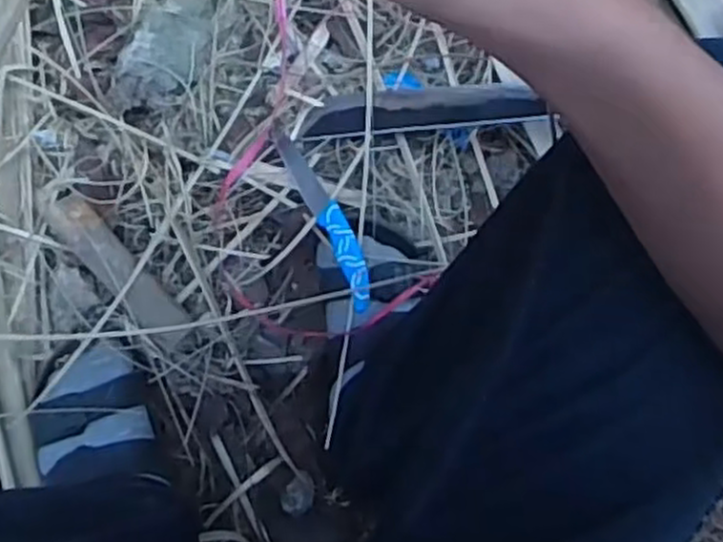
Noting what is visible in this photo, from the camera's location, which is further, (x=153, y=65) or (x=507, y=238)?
(x=153, y=65)

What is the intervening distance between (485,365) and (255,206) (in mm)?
327

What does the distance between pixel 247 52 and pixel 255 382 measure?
0.985 feet

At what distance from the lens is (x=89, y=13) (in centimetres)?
69.1

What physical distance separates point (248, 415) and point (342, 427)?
0.108 m

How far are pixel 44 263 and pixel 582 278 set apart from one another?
48.7 cm

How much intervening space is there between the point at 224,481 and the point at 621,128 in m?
0.538

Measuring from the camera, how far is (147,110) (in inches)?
26.87

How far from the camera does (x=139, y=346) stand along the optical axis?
652 mm

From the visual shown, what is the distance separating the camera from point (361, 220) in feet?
2.148

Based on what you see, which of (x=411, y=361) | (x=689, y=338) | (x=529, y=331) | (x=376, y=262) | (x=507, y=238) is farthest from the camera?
(x=376, y=262)

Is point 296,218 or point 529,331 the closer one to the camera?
point 529,331

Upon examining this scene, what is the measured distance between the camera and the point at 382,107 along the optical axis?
67.2 centimetres

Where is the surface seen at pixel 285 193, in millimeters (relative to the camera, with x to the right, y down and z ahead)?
(-68, -70, 682)

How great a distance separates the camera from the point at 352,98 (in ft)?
2.244

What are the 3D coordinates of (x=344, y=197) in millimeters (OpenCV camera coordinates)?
(-15, -65, 670)

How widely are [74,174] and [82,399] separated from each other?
0.640 ft

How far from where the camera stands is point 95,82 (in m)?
0.674

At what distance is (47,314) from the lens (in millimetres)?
671

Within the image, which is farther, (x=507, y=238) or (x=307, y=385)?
(x=307, y=385)

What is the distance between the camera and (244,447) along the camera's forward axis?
684 mm

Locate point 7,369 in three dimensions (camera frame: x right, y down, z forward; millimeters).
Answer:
(-304, 85, 651)

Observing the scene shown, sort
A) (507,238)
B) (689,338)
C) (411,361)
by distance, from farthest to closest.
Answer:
(411,361), (507,238), (689,338)
